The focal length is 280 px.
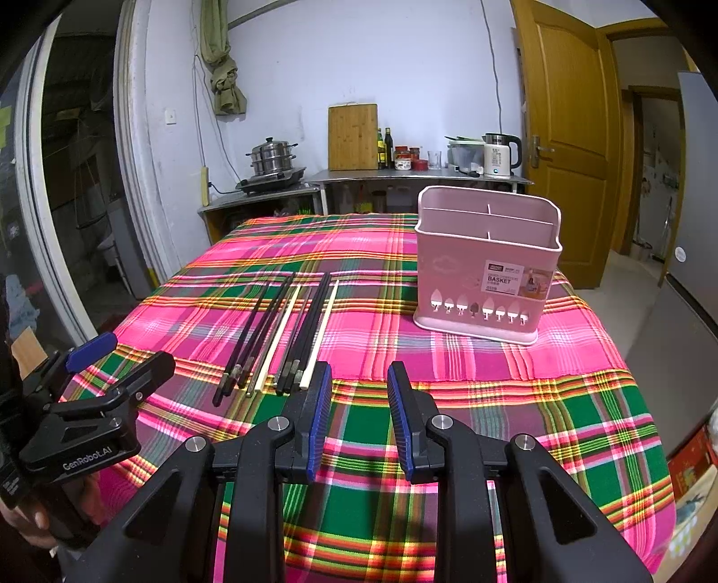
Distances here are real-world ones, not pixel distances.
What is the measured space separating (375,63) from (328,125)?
52.7 centimetres

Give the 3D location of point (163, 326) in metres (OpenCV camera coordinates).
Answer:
(-0.291, 0.038, 0.344)

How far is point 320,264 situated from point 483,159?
4.324 feet

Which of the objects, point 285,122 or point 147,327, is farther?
point 285,122

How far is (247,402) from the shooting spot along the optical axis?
9.07 inches

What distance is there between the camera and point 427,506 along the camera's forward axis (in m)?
0.140

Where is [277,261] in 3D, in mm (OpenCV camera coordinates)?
(-144, -72, 488)

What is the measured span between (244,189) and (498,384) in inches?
59.39

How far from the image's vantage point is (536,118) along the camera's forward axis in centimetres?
99.7

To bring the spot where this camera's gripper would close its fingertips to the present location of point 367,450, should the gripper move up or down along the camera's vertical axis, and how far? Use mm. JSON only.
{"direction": "down", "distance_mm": 74}

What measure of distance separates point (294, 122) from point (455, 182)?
42.58 inches

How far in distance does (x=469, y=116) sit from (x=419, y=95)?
336 millimetres

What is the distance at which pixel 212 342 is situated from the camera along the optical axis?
0.310 m

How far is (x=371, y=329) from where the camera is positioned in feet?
0.999

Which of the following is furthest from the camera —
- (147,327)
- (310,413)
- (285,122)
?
(285,122)

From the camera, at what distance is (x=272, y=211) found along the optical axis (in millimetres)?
1489

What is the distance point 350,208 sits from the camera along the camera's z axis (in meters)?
1.624

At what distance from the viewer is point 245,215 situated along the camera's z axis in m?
1.512

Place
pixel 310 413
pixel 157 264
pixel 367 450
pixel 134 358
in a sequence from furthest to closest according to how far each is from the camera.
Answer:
pixel 157 264
pixel 134 358
pixel 367 450
pixel 310 413

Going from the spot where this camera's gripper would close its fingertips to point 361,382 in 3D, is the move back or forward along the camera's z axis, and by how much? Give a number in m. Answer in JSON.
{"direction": "forward", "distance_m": 0.112}

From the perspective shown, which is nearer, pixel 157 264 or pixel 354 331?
pixel 354 331

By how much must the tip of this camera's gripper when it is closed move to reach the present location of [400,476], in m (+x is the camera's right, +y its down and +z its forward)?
(0.030, 0.085, 0.034)

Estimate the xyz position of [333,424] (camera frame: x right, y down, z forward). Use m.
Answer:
(-0.018, 0.099, 0.207)

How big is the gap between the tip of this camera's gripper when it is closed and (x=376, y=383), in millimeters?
118

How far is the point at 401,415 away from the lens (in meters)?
0.083

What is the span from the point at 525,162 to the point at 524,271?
1.462m
